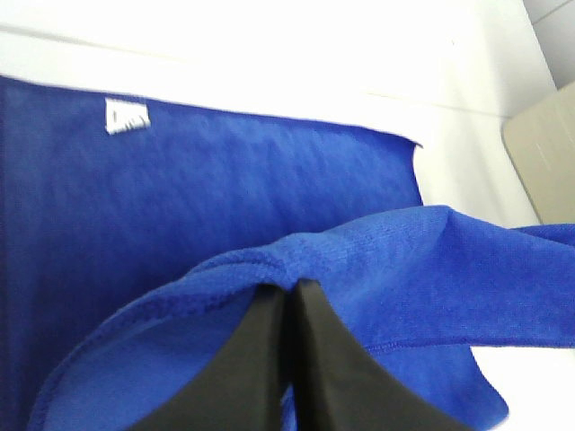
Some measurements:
Estimate the distance from the camera to point [89, 221]. Use millimeters. Tell me briefly.
The camera is separated from point [89, 221] by 246mm.
the depth at point [561, 395] in millimeters? Tell me briefly.
The estimated depth of point [561, 395] from the camera is 440mm.
Need depth of point [572, 67] from the camera. Use millimeters. Answer in a sentence.
From the look of it, point [572, 67] is 736mm from the camera.
Quick one: point [223, 233] nearer the lens than point [290, 109]?
yes
